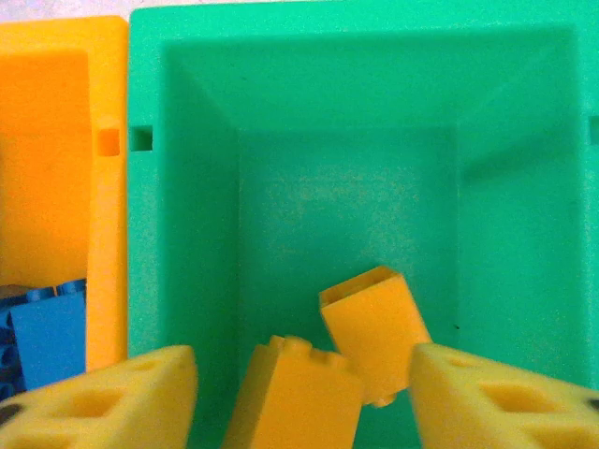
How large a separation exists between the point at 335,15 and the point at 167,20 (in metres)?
0.043

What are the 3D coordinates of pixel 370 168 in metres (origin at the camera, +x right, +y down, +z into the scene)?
(0.033, -0.025, 0.162)

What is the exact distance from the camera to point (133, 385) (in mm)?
69

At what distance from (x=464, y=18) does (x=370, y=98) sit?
4.4 centimetres

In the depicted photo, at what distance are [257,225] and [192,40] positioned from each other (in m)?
0.087

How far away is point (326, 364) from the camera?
0.373ft

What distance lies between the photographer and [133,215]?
3.68 inches

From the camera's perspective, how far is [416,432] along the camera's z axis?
0.159 meters

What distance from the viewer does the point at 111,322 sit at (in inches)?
3.72

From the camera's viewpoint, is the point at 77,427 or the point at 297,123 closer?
the point at 77,427

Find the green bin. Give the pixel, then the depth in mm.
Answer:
[187, 187], 107 mm

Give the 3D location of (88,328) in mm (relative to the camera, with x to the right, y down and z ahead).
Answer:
(-54, 27, 95)

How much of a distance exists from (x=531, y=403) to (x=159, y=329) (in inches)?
3.23

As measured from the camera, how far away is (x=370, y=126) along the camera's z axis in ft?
0.528

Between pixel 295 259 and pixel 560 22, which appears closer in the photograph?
pixel 560 22

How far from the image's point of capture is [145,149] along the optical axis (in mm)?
96

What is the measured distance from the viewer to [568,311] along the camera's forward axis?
0.090 meters

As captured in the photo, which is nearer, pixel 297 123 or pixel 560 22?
pixel 560 22
